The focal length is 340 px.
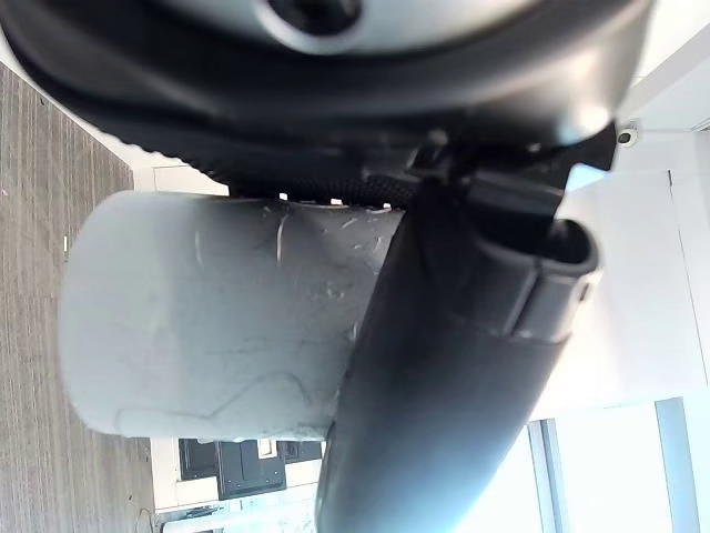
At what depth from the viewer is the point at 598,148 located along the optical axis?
0.062m

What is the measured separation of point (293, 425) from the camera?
0.088 metres

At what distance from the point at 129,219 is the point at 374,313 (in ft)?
0.250

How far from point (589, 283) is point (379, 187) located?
0.159ft

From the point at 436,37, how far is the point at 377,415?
68mm

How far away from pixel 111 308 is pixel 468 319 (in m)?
0.091

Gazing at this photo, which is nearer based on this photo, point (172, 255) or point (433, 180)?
point (433, 180)

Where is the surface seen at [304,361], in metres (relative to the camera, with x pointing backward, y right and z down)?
(-0.086, -0.017, 0.021)

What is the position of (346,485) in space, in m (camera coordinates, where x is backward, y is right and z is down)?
(-0.080, -0.006, 0.049)

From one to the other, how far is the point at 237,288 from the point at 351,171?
0.045m

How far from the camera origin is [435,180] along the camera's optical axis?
6.2 centimetres

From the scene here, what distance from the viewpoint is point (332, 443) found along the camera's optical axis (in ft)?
0.272

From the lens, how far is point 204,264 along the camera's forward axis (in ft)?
0.295

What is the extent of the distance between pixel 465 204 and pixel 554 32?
26mm

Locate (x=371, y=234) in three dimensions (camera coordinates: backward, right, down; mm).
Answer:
(-91, 0, -12)

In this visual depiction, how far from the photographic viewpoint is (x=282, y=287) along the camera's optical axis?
0.088 m

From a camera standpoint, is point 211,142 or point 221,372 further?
point 221,372

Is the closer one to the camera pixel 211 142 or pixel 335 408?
pixel 211 142

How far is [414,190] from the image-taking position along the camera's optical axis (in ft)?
0.246

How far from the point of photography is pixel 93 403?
0.299ft

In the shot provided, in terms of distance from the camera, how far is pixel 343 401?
3.14 inches
